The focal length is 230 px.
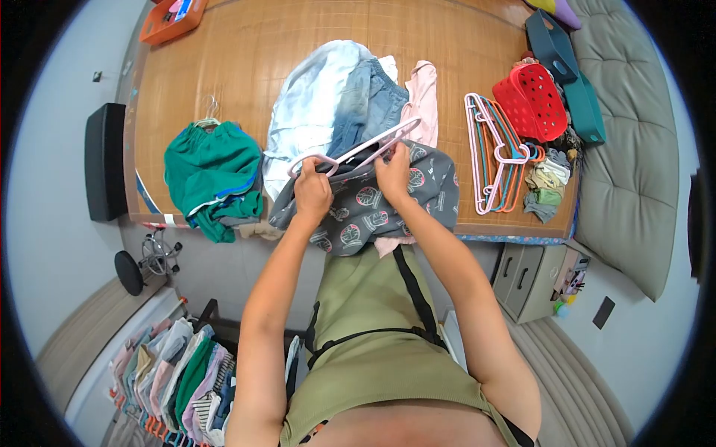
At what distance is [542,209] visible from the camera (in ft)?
2.14

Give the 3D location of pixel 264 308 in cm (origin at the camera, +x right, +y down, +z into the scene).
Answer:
(-13.8, 12.5, 30.9)

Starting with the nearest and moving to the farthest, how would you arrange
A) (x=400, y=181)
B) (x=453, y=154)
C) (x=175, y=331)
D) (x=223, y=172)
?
1. (x=400, y=181)
2. (x=223, y=172)
3. (x=453, y=154)
4. (x=175, y=331)

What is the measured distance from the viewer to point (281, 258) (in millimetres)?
355

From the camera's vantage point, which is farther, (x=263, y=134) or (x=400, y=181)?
(x=263, y=134)

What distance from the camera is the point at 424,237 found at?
394mm

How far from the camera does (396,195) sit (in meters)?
0.43

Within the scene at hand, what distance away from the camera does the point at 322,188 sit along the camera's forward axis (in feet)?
1.29

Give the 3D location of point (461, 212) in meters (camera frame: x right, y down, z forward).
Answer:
(0.364, -0.044, 0.737)

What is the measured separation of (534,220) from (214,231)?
45.16 inches

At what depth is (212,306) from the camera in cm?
124.0

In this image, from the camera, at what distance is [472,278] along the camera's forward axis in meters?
0.32

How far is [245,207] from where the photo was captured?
619mm

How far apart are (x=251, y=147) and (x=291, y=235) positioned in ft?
1.12

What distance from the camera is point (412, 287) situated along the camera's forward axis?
0.54 metres

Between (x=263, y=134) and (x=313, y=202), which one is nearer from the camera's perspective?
(x=313, y=202)

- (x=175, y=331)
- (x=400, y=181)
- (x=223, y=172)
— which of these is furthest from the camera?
(x=175, y=331)

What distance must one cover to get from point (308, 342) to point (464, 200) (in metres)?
0.63

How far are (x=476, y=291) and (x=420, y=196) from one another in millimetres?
344

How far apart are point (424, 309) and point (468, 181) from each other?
44.8 cm

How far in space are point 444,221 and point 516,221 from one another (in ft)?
1.06

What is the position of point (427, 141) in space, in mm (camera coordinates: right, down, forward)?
(204, -244, 607)

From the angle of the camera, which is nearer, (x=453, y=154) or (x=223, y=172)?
(x=223, y=172)
